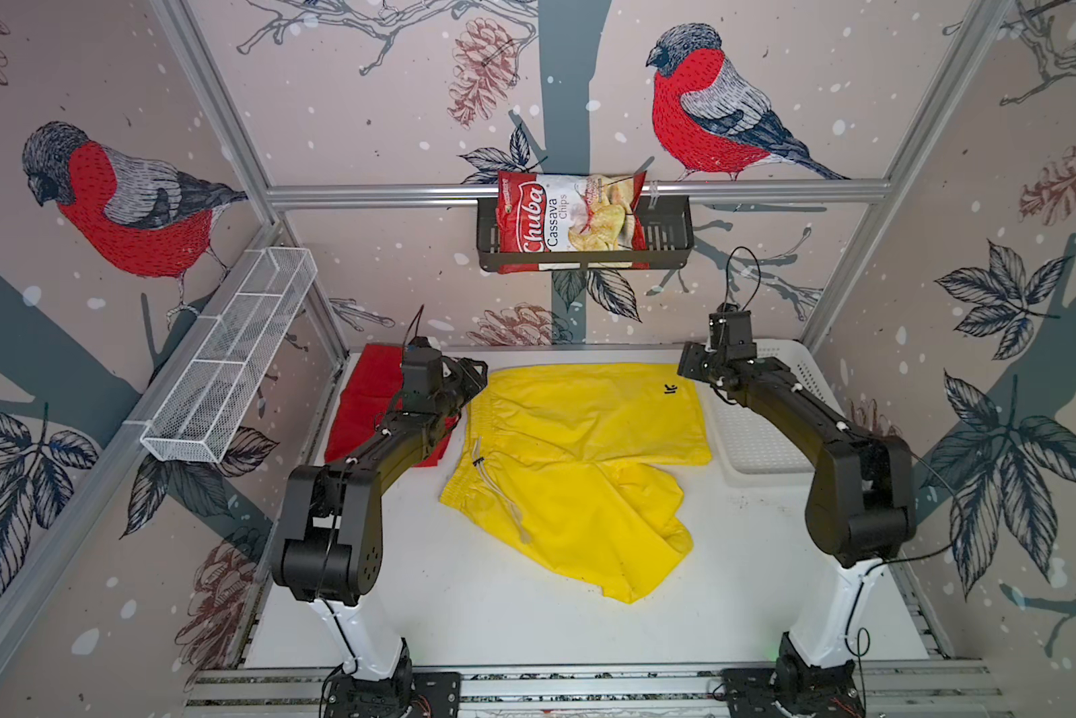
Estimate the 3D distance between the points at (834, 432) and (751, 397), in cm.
14.7
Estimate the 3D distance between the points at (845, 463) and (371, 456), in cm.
52.9
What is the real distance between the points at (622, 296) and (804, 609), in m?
0.780
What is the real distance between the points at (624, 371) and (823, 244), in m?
0.517
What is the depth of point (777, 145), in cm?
92.8
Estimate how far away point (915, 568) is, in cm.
92.2
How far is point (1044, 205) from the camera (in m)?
0.666
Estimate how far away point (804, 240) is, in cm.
107.1
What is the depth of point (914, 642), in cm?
80.6
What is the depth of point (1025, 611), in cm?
70.7
